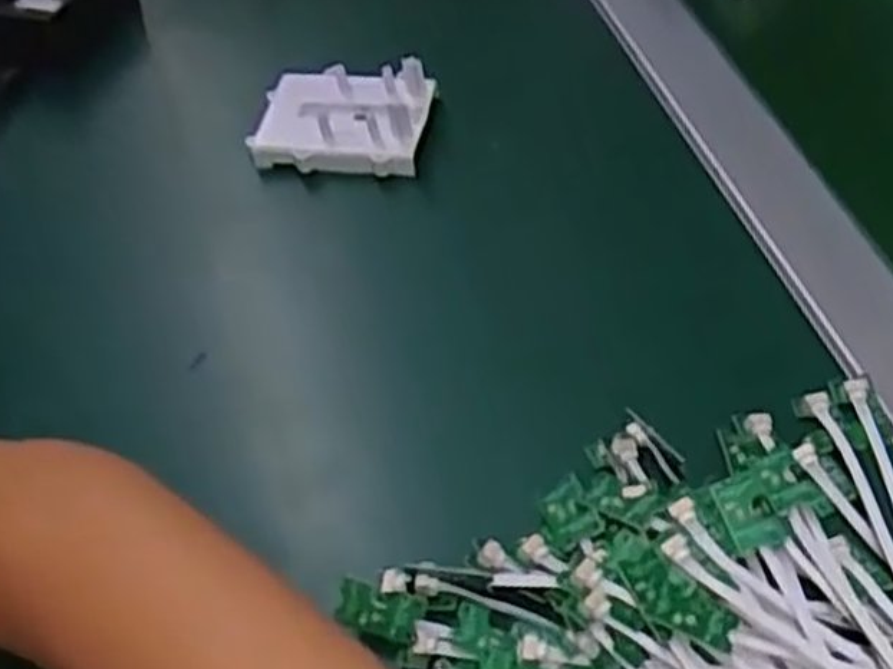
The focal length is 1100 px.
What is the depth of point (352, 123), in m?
0.528
